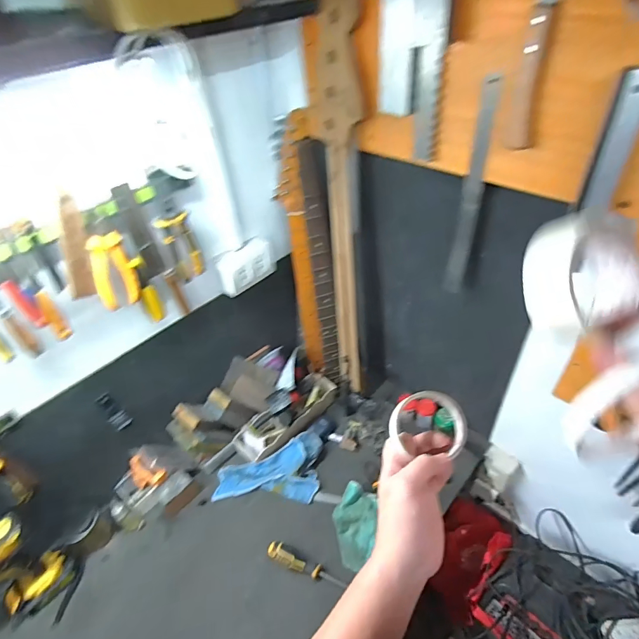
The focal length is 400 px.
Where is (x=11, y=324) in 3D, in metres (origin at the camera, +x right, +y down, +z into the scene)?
(-0.441, 0.011, 0.593)

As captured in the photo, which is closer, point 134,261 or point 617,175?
point 617,175

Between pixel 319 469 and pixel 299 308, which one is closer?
pixel 319 469

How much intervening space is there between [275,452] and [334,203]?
1.800ft

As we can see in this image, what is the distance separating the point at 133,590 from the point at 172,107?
2.902 feet

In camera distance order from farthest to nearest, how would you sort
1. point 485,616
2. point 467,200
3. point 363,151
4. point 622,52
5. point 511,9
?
point 485,616 → point 363,151 → point 467,200 → point 511,9 → point 622,52

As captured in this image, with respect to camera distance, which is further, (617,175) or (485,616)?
(485,616)

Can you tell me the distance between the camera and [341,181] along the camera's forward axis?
2.469ft

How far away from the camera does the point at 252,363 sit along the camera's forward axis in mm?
1017

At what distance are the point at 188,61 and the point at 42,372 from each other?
545 millimetres

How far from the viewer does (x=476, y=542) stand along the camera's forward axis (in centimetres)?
96.7

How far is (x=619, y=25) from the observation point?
42.0cm

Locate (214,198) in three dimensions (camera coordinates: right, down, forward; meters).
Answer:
(-0.204, -0.233, 0.814)

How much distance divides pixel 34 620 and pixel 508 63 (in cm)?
117.0

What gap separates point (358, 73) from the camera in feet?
2.084

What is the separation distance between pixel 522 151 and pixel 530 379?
17.00 inches

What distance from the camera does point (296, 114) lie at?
0.801m

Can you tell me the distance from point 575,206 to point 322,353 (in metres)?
0.664

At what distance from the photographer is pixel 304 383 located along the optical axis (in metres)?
1.008

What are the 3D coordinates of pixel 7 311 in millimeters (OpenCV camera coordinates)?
(-435, -7, 580)

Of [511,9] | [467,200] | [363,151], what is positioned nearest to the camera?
[511,9]

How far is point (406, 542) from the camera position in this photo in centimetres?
36.5

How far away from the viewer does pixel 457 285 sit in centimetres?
73.0
